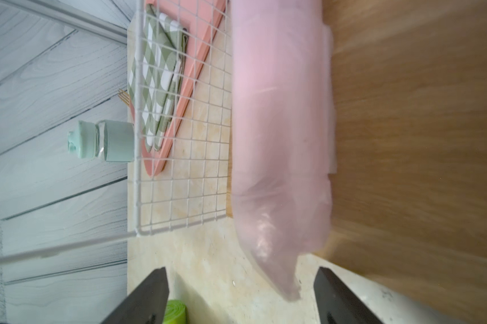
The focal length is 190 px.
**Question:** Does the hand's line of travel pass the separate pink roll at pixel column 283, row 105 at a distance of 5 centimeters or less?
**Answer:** no

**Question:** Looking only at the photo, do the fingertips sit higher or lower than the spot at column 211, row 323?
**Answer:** higher

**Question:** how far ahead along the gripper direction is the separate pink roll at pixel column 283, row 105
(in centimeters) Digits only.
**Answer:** 2.2

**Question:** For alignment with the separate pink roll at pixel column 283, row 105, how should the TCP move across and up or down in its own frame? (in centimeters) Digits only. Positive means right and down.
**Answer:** 1.7, -7.1

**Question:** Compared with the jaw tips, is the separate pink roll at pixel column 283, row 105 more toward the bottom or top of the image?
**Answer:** top

